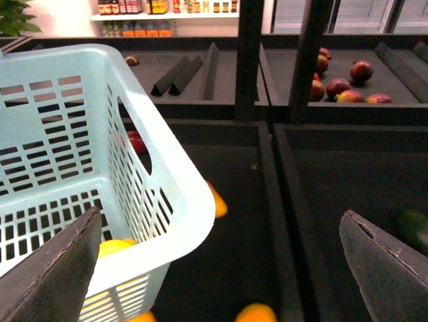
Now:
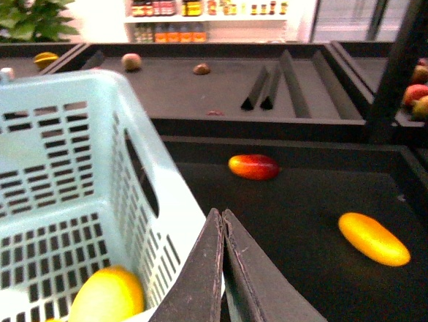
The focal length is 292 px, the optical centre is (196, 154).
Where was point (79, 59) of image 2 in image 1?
hidden
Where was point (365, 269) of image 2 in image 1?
hidden
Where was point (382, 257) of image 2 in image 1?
hidden
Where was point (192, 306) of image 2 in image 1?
on the gripper
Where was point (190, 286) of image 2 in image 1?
on the gripper
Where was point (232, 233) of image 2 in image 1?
on the gripper
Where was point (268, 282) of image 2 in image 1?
on the gripper
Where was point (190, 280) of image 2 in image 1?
on the gripper
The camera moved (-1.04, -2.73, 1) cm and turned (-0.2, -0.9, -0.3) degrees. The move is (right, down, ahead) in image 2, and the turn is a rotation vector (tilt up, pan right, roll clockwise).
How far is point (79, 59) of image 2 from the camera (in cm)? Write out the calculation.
In image 1: hidden, so can't triangulate
Depth by eye ≈ 136.5 cm
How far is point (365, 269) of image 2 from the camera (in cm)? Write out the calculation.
In image 1: hidden, so can't triangulate
Depth by eye ≈ 52.7 cm
